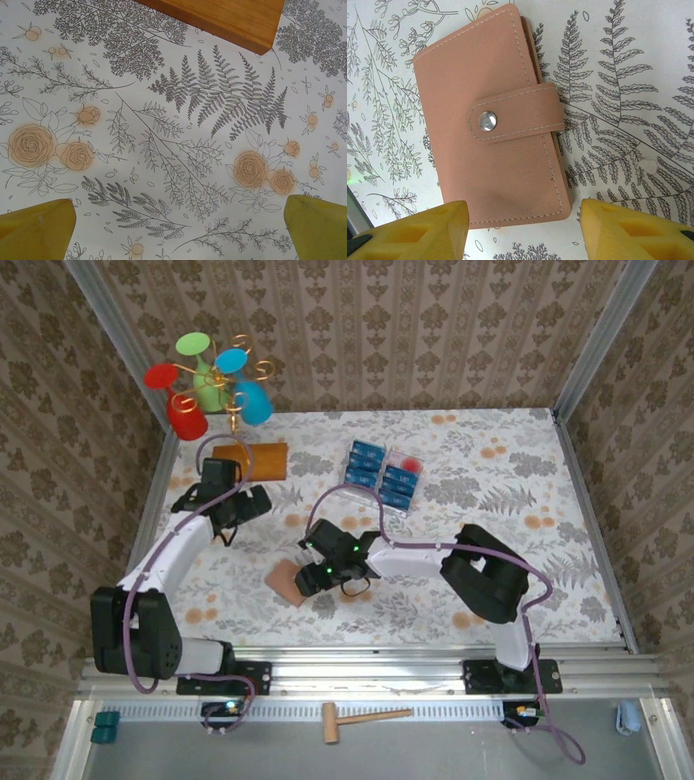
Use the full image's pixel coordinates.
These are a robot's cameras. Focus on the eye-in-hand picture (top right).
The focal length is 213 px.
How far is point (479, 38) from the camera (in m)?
0.108
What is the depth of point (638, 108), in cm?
9.3
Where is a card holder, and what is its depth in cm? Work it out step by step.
Position in the image: (494, 130)
Endpoints: (473, 22), (518, 224)
Size in the image = √((518 − 473)² + (224 − 22)²) = 207 px
True size ≈ 10.7 cm
Distance from the camera = focal length × true size / size in the image = 213 × 10.7 / 207 = 11.0 cm
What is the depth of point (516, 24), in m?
0.099
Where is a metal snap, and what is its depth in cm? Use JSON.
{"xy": [488, 120], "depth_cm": 10.1}
